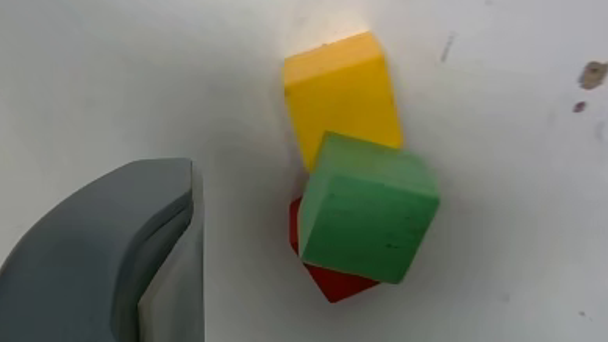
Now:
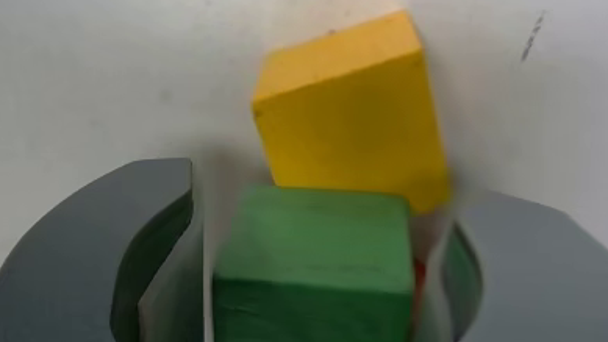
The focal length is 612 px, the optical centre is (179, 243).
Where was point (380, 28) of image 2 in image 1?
[355, 42]
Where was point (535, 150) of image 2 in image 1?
[452, 119]
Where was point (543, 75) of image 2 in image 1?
[454, 71]
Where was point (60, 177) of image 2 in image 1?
[134, 146]
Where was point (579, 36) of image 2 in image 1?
[474, 47]
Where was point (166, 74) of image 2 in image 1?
[215, 72]
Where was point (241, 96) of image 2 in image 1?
[264, 86]
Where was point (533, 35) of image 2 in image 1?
[447, 46]
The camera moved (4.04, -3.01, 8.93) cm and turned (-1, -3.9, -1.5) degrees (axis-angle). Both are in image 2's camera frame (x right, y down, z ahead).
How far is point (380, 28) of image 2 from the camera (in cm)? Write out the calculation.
Match in image 1: (355, 42)
Lens distortion: small
Without the rotation = (355, 42) rotated by (1, 3.9, 1.5) degrees = (408, 31)
Parallax in x = 408 - 380 = 28 px
Pixels from centre = 408 - 179 = 229 px
Depth = (focal length * move right - pixels from centre * move ahead) / parallax = (612 * 4.04 - 229 * 8.93) / 28 = (2472.48 - 2044.97) / 28 = 427.51 / 28 = 15.3 cm
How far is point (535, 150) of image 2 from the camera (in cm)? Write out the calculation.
Match in image 1: (452, 119)
Lens distortion: small
Without the rotation = (452, 119) rotated by (1, 3.9, 1.5) degrees = (508, 111)
Parallax in y = 111 - 150 = -39 px
Pixels from centre = 111 - 243 = -132 px
Depth = (focal length * move down - pixels from centre * move ahead) / parallax = (612 * (-3.01) - (-132) * 8.93) / (-39) = (-1842.12 - (-1178.76)) / (-39) = -663.36 / (-39) = 17.0 cm
